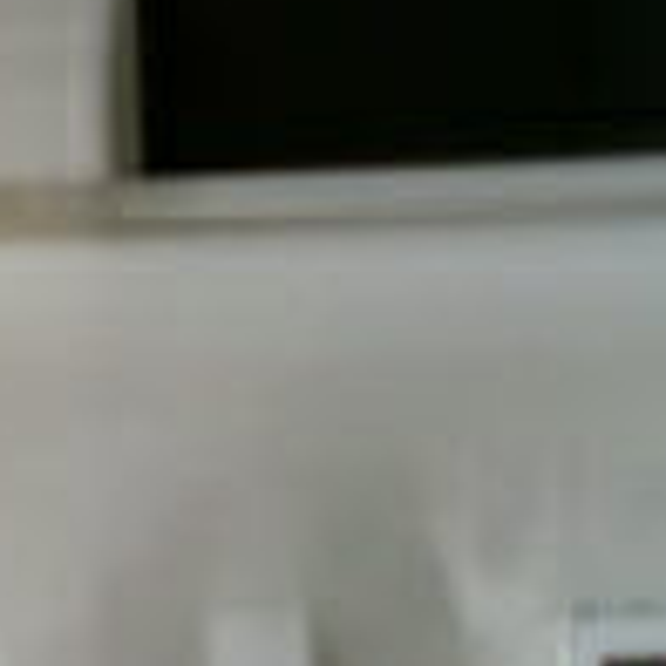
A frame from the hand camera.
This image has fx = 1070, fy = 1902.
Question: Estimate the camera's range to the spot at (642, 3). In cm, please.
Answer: 13.7 centimetres.

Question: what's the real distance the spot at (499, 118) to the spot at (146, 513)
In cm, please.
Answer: 5.9 centimetres.

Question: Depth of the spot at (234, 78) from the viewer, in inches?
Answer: 5.2 inches.

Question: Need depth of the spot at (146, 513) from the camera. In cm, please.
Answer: 10.1 centimetres.

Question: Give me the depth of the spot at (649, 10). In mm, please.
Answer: 138 millimetres.

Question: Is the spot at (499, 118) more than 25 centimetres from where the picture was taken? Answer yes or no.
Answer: No.

